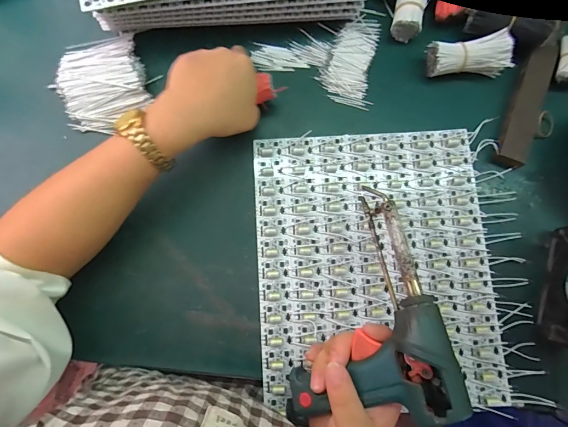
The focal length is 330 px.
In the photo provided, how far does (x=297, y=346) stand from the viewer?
33.8cm

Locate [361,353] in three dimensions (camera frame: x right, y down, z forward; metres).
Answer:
(0.065, 0.117, 0.279)

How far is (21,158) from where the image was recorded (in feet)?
1.298

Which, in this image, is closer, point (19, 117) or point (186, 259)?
point (186, 259)

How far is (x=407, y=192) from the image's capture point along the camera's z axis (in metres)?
0.369

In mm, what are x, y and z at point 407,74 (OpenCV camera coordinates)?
(148, -166, 399)

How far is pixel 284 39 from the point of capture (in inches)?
15.72

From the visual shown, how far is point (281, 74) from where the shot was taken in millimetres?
390

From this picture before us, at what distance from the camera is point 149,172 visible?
30.7 centimetres

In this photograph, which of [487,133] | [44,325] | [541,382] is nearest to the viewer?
[44,325]

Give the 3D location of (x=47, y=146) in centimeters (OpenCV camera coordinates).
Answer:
(-28.8, -8.1, 40.5)

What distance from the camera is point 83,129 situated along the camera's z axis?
1.237ft

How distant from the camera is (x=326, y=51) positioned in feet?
1.295

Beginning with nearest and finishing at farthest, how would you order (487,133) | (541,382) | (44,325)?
(44,325) < (541,382) < (487,133)

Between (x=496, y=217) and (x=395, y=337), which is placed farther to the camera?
(x=496, y=217)

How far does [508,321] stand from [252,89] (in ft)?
1.158

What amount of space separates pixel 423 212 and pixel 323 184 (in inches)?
4.46

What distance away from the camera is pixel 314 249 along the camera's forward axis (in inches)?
13.96

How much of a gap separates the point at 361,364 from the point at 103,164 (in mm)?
274

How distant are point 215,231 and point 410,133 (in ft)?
0.810

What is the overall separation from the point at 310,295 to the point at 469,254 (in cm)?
17.6

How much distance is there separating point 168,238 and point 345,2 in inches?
12.68
